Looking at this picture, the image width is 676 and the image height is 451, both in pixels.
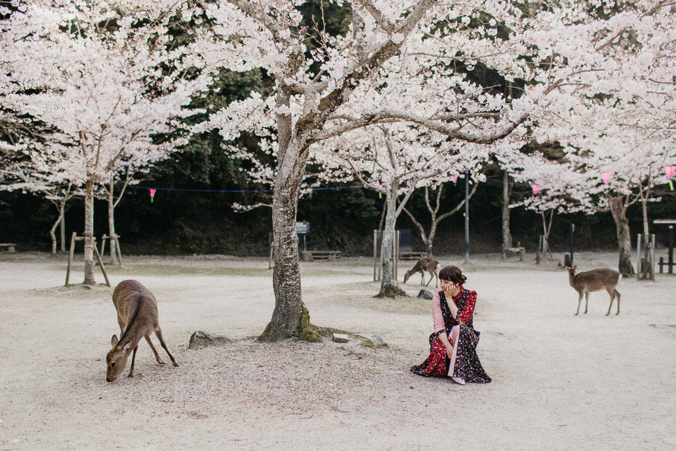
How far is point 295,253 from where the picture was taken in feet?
18.0

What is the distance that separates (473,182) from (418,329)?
2115 centimetres

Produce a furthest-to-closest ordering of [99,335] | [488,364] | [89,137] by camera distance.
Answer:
[89,137] > [99,335] > [488,364]

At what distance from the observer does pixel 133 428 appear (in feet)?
10.9

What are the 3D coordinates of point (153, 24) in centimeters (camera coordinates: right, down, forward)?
(-231, -253, 625)

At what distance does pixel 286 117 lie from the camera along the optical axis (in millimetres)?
5855

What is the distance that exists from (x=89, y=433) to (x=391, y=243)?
8.35 metres

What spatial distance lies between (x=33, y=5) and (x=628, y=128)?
13.0 metres

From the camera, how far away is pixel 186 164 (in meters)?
20.9

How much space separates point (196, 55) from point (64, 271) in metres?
8.57

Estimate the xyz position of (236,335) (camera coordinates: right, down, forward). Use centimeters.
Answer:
(-126, 136, 615)

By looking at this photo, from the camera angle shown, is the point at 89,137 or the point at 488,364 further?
the point at 89,137

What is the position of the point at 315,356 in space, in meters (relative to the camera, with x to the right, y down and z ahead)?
(-0.22, 1.29, 4.90)

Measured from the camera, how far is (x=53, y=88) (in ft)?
37.1

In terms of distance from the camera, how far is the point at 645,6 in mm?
7172

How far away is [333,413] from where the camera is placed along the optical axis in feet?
11.8

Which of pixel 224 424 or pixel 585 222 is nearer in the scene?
pixel 224 424

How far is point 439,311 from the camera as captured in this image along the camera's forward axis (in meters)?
4.50

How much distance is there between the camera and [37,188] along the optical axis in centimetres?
1577

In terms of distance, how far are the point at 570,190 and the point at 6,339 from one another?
18.7 m

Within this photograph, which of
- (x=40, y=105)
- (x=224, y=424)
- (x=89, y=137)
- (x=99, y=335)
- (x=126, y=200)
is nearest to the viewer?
(x=224, y=424)

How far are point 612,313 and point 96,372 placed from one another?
7904mm

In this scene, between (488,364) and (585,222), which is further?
(585,222)
